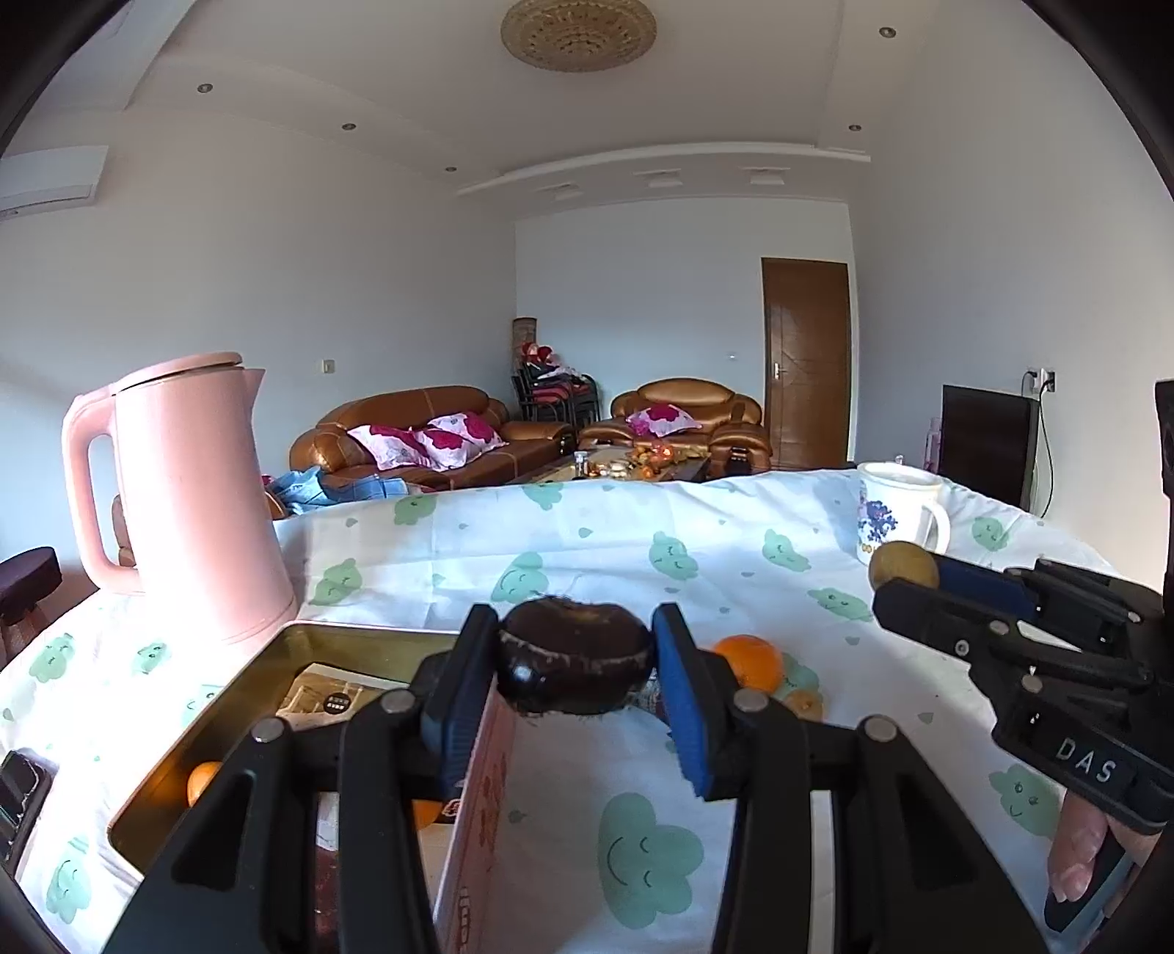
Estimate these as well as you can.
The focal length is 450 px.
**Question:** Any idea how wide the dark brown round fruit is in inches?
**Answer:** 1.5

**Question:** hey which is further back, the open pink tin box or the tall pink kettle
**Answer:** tall pink kettle

